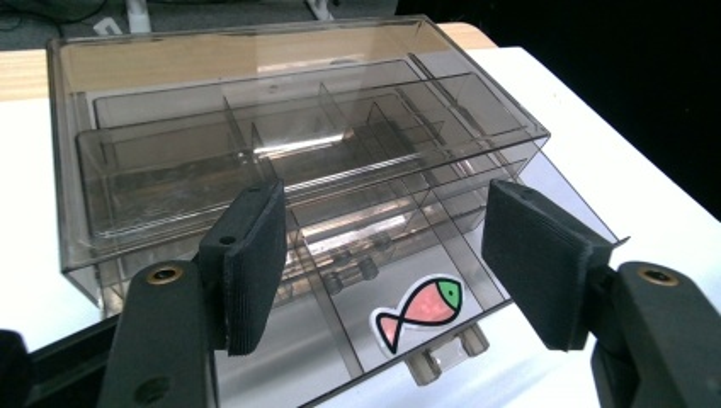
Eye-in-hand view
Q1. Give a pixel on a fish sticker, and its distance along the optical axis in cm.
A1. [422, 310], 16.0 cm

